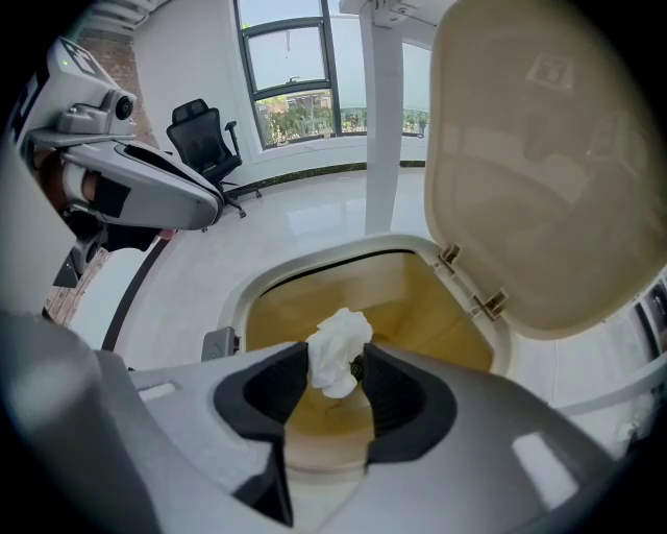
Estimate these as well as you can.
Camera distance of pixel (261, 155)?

1466 millimeters

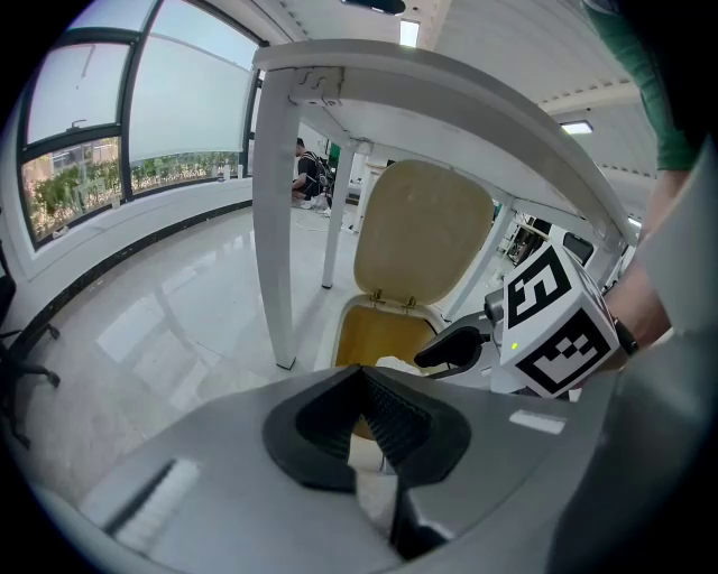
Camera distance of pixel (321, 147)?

2720 millimeters

